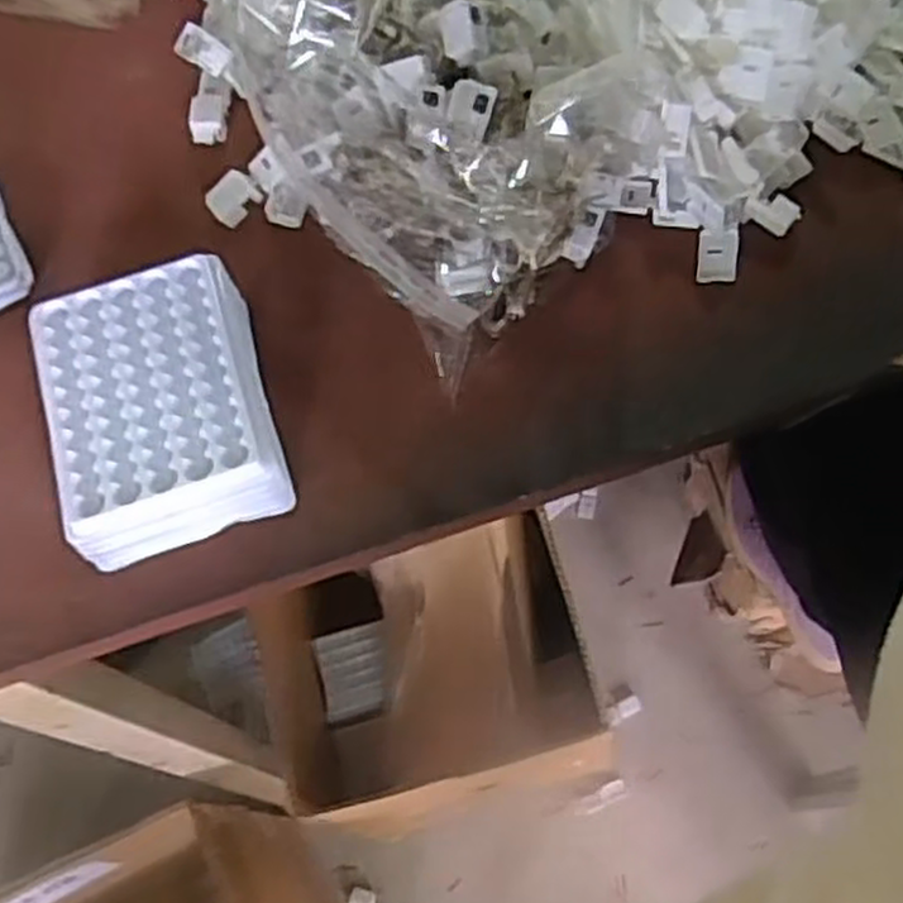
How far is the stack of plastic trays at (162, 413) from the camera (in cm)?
44.4
